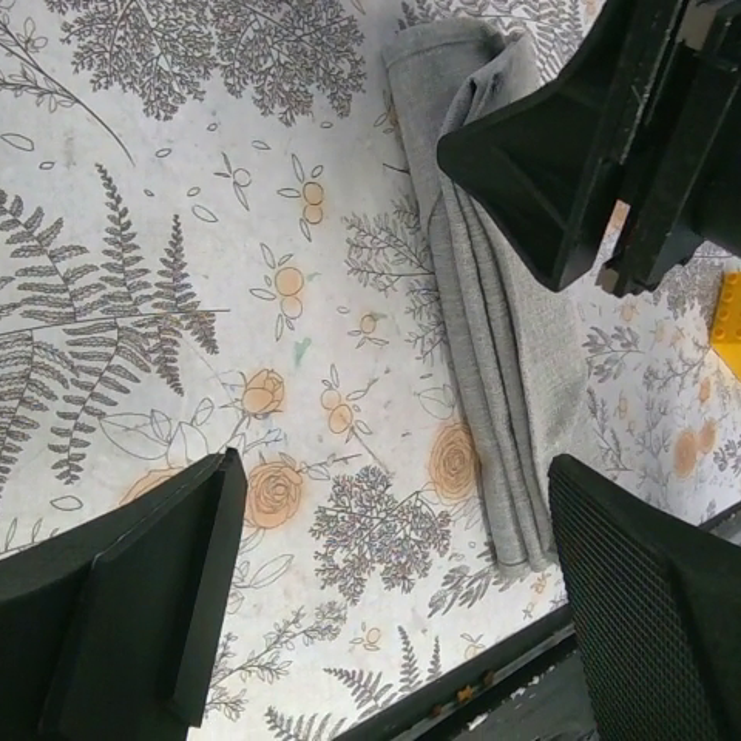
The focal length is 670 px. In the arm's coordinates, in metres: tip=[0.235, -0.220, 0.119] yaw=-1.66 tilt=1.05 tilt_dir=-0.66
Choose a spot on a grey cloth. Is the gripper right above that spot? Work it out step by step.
Grey cloth: at (463, 70)
Going straight down, the gripper lands at: (175, 417)
Offset right in the picture ≈ 0.114 m
Offset up in the picture ≈ 0.140 m
Picture right, in the arm's axes = (cos(yaw), sin(yaw)) = (cos(-1.66), sin(-1.66)) = (-0.089, -0.996)
Picture up, in the arm's axes = (-sin(yaw), cos(yaw)) = (0.996, -0.089)
Move = offset right × picture right + offset up × picture up = 0.114 × (-0.089, -0.996) + 0.140 × (0.996, -0.089) = (0.129, -0.126) m
New position = tip + move = (0.235, -0.220) + (0.129, -0.126) = (0.364, -0.346) m
Distance to move = √(0.129² + (-0.126)²) = 0.180 m
Lined up (within 0.02 m)? 0.180 ≥ 0.02, so no
